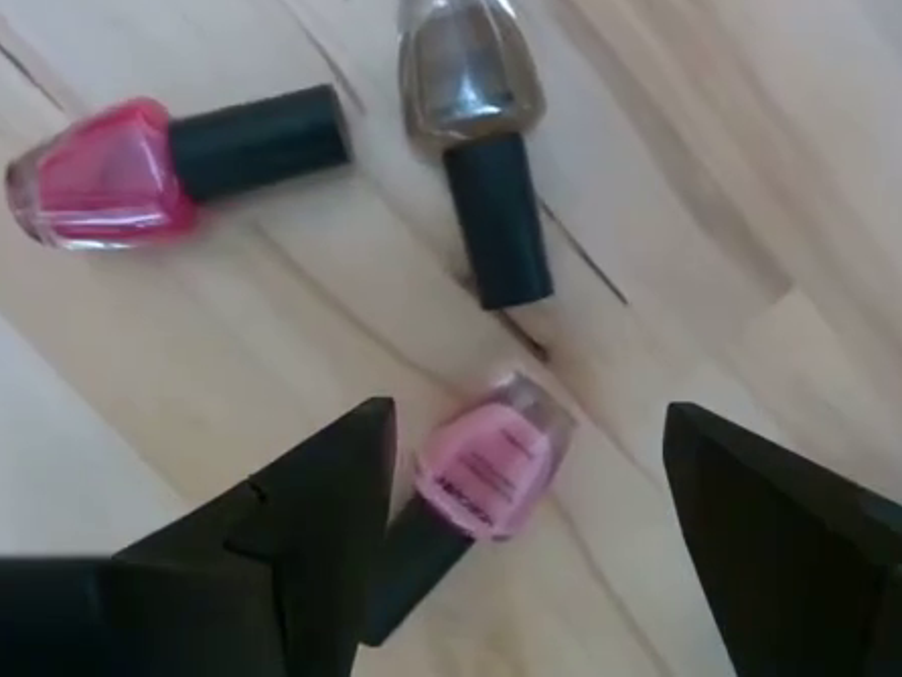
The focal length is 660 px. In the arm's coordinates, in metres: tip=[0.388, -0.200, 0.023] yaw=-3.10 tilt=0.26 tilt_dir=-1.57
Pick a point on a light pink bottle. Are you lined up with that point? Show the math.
Light pink bottle: at (479, 467)
Spot straight below the gripper: (513, 382)
Gap right in the picture ~ -0.008 m
Gap up in the picture ~ -0.016 m
Picture right, in the arm's axes = (cos(yaw), sin(yaw)) = (cos(-3.10), sin(-3.10)) = (-0.999, -0.042)
Picture up, in the arm's axes = (-sin(yaw), cos(yaw)) = (0.042, -0.999)
Move = gap right * picture right + gap up * picture up = -0.008 * (-0.999, -0.042) + (-0.016) * (0.042, -0.999) = (0.007, 0.016) m
Target = tip + move = (0.388, -0.200) + (0.007, 0.016) = (0.395, -0.184) m
Distance to move = sqrt(0.007**2 + 0.016**2) = 0.017 m
Lined up (within 0.02 m)? 0.017 < 0.02, so yes
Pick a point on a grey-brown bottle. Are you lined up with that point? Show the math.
Grey-brown bottle: at (473, 110)
Spot straight below the gripper: (513, 382)
Gap right in the picture ~ -0.010 m
Gap up in the picture ~ 0.055 m
Picture right, in the arm's axes = (cos(yaw), sin(yaw)) = (cos(-3.10), sin(-3.10)) = (-0.999, -0.042)
Picture up, in the arm's axes = (-sin(yaw), cos(yaw)) = (0.042, -0.999)
Move = gap right * picture right + gap up * picture up = -0.010 * (-0.999, -0.042) + 0.055 * (0.042, -0.999) = (0.012, -0.055) m
Target = tip + move = (0.388, -0.200) + (0.012, -0.055) = (0.400, -0.255) m
Distance to move = sqrt(0.012**2 + (-0.055)**2) = 0.056 m
Lined up (within 0.02 m)? 0.056 >= 0.02, so no
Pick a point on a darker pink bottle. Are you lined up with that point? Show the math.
Darker pink bottle: at (167, 159)
Spot straight below the gripper: (513, 382)
Gap right in the picture ~ -0.068 m
Gap up in the picture ~ 0.047 m
Picture right, in the arm's axes = (cos(yaw), sin(yaw)) = (cos(-3.10), sin(-3.10)) = (-0.999, -0.042)
Picture up, in the arm's axes = (-sin(yaw), cos(yaw)) = (0.042, -0.999)
Move = gap right * picture right + gap up * picture up = -0.068 * (-0.999, -0.042) + 0.047 * (0.042, -0.999) = (0.070, -0.044) m
Target = tip + move = (0.388, -0.200) + (0.070, -0.044) = (0.458, -0.244) m
Distance to move = sqrt(0.070**2 + (-0.044)**2) = 0.083 m
Lined up (within 0.02 m)? 0.083 >= 0.02, so no
